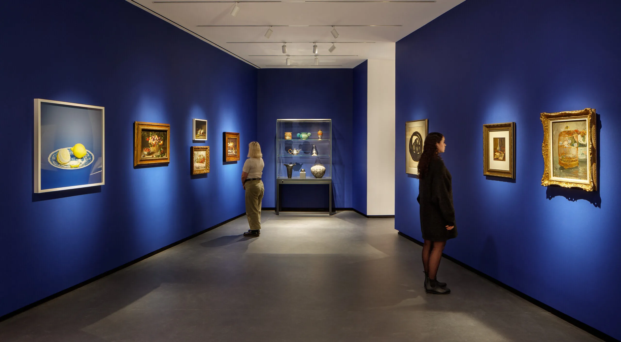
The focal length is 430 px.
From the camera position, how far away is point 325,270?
547cm

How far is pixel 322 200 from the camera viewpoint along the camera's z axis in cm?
1111

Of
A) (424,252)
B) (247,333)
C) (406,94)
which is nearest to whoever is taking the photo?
(247,333)

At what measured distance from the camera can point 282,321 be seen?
381 centimetres

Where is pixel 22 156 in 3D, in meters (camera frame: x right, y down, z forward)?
(-2.70, -0.14, 3.99)

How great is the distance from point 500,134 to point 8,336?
5.12 metres

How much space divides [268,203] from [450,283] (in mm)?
6767

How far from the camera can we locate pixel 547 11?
405 cm

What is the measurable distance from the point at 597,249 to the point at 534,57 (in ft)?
6.29

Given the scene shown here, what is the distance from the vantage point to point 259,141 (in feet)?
36.3

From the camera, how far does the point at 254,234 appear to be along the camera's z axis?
25.3ft

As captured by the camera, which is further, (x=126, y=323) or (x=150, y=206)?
(x=150, y=206)

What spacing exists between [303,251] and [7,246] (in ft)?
12.4

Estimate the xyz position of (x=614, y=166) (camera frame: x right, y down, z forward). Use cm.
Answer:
(242, -3, 340)

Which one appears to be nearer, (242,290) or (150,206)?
(242,290)

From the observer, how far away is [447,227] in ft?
14.4

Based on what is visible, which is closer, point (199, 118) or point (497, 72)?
point (497, 72)

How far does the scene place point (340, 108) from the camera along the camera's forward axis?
11.0 metres

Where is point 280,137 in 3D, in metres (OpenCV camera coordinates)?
(-0.76, -0.84, 10.73)

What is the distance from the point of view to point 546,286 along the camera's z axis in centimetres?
411

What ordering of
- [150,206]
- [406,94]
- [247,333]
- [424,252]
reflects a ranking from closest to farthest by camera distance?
[247,333]
[424,252]
[150,206]
[406,94]

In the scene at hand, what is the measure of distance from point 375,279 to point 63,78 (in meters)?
4.09

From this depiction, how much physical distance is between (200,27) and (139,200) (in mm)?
3005
